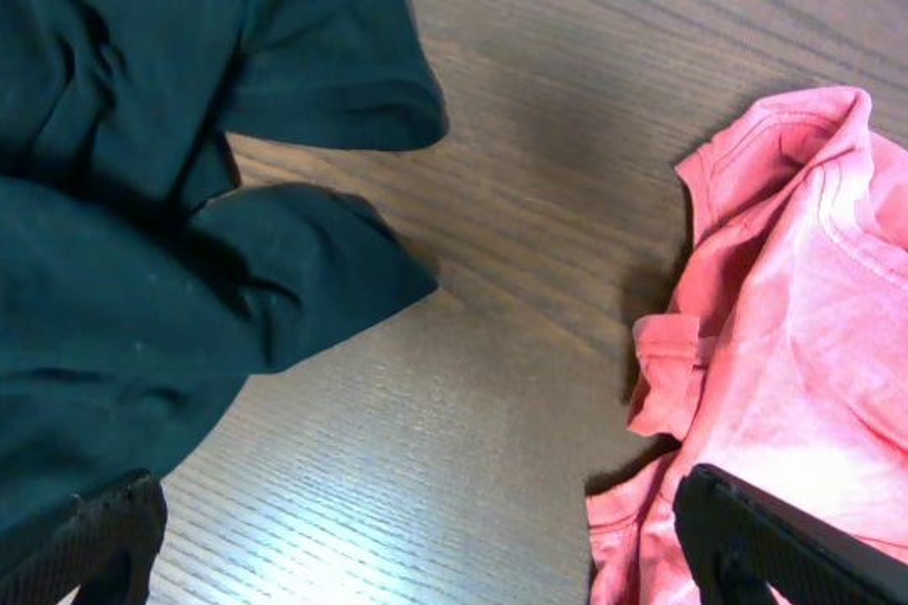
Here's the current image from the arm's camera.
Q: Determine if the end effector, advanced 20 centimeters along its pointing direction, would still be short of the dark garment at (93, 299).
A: No.
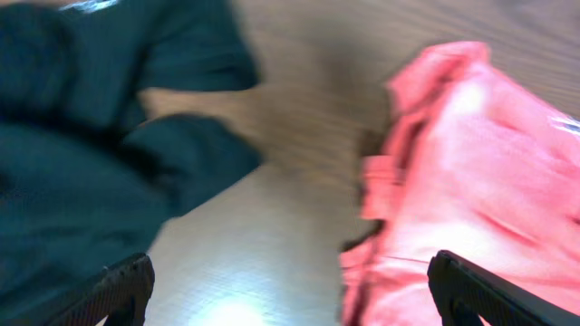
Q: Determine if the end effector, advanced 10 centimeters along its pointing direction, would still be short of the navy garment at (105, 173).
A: Yes.
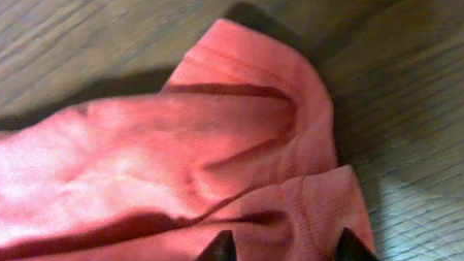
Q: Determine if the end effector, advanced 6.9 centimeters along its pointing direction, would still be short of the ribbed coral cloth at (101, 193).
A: No.
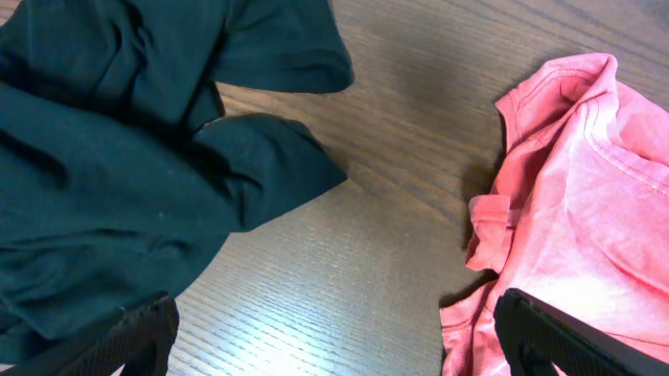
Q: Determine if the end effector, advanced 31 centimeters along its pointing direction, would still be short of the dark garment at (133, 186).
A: No.
